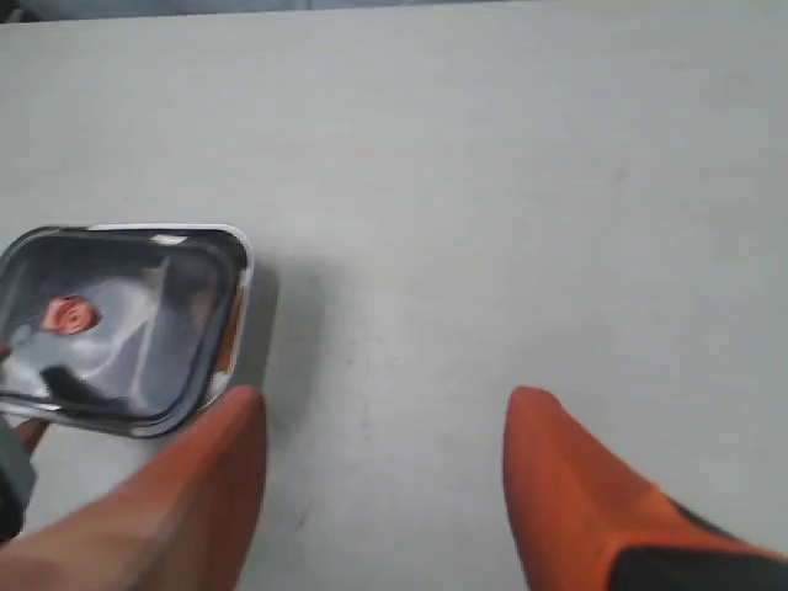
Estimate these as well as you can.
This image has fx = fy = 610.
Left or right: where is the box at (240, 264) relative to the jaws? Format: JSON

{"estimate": "left"}

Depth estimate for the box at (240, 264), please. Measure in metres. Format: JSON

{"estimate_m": 0.447}

